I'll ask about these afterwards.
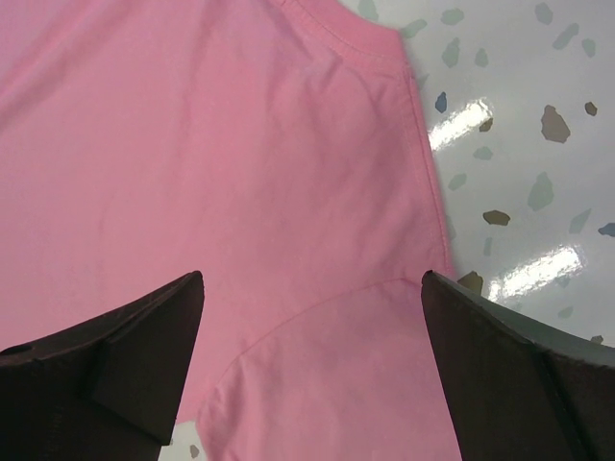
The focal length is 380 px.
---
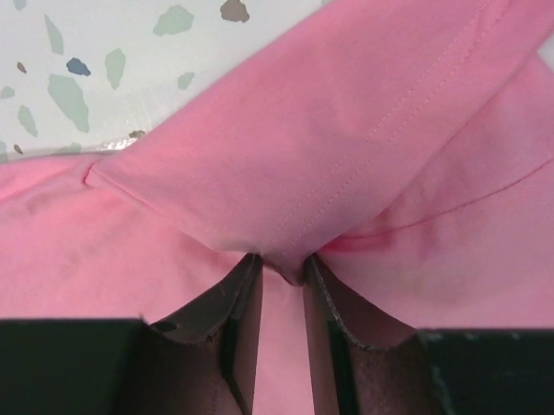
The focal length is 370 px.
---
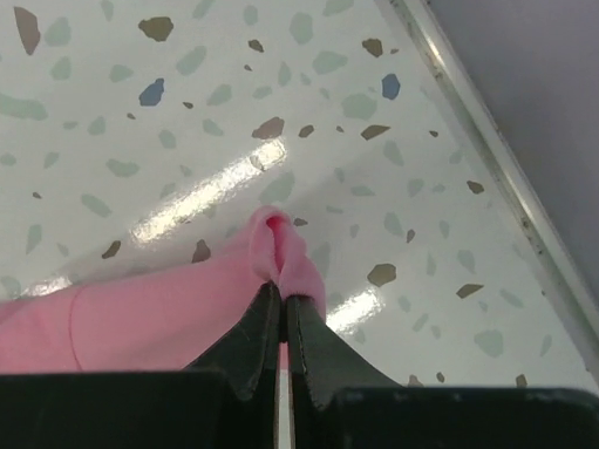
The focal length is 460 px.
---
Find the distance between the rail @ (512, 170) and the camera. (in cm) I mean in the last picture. 32.5cm
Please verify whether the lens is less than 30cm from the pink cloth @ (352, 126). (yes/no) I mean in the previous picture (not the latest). Yes
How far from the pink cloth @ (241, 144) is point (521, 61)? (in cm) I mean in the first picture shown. 17.4cm
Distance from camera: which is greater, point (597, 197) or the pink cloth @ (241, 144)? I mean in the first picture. The pink cloth @ (241, 144)
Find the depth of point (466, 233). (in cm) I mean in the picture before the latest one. 13.6cm
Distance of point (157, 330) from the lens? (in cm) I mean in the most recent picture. 25.9cm
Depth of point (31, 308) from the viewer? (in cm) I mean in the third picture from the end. 34.4cm
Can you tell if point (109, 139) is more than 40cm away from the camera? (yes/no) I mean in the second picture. No
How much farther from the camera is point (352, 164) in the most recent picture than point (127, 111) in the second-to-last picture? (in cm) 13.2cm
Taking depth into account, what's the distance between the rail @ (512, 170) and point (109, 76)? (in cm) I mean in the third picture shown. 27.1cm
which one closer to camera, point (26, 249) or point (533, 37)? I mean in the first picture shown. Point (533, 37)
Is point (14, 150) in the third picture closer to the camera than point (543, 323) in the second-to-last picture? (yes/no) No
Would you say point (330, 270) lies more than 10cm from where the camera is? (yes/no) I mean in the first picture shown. Yes
